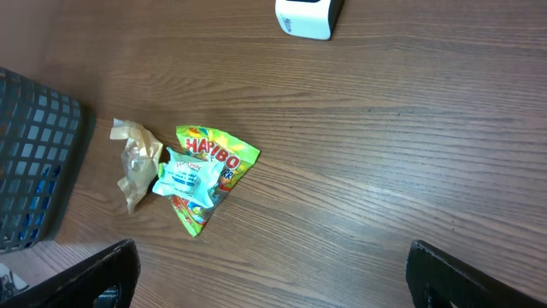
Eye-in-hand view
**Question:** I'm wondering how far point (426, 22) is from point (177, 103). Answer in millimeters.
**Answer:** 455 mm

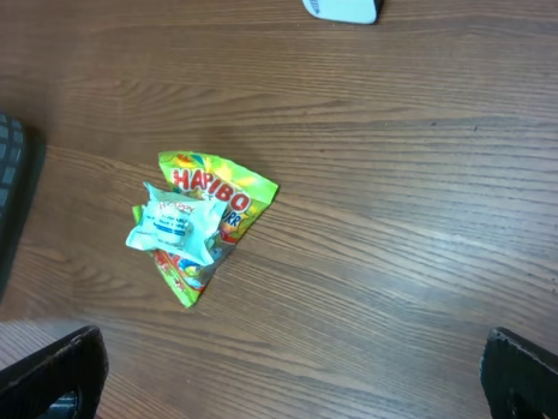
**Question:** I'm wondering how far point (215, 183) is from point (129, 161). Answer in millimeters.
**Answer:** 200 mm

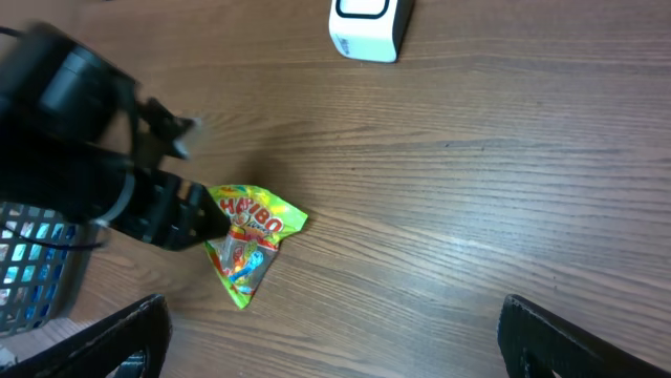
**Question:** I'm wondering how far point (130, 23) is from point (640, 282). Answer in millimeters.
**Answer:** 972 mm

